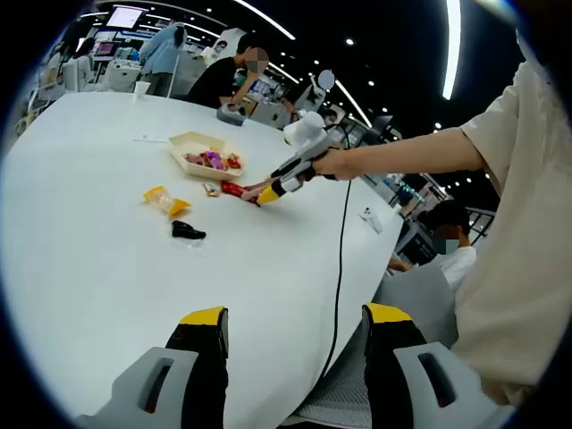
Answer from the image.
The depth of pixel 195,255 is 8.8 in.
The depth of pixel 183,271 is 7.8 in.
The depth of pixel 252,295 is 9.0 in.
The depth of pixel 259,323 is 8.0 in.
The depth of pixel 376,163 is 11.9 in.
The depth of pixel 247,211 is 14.3 in.
